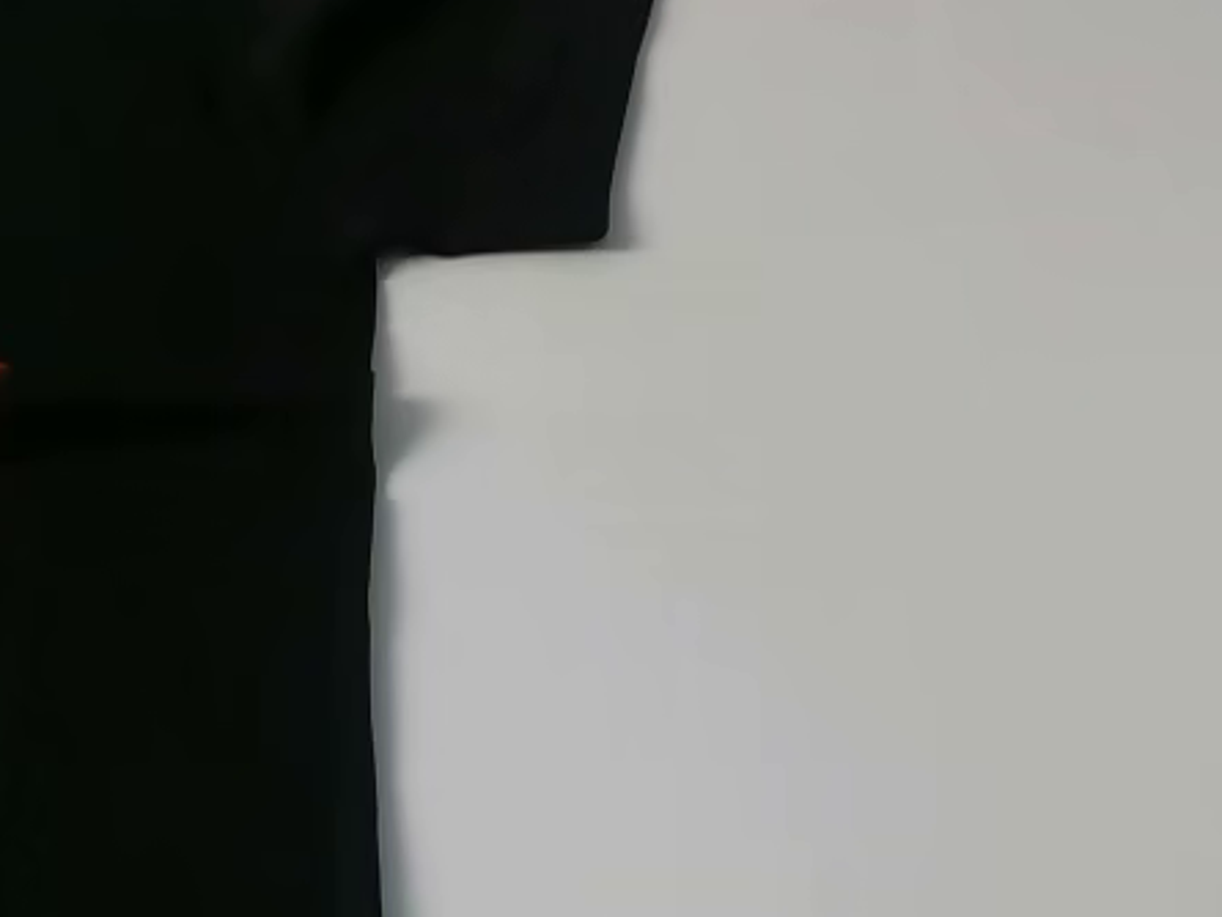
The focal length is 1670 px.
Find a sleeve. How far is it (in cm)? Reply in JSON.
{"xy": [454, 64], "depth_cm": 59.2}
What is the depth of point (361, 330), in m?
0.503
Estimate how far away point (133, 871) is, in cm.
38.6
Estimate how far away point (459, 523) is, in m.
0.457
